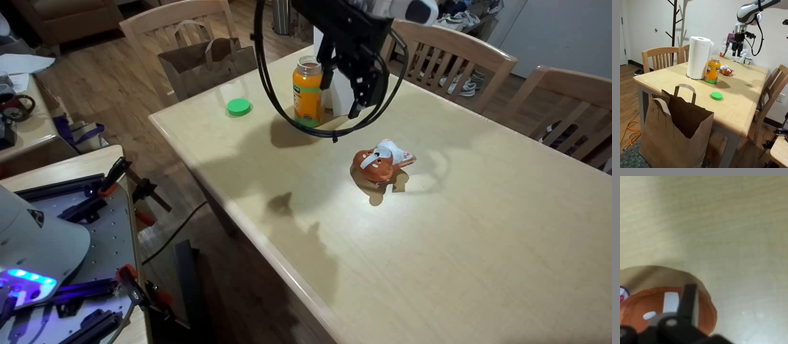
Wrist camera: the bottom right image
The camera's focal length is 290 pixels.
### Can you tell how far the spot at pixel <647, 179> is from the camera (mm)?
327 mm.

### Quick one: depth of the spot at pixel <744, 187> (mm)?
335 mm.

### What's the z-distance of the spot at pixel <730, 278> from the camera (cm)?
35.1 cm.

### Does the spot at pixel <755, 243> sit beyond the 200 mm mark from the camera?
Yes.

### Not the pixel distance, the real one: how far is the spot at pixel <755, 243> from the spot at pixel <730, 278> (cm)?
5.2 cm.

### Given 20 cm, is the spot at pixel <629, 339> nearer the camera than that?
Yes.

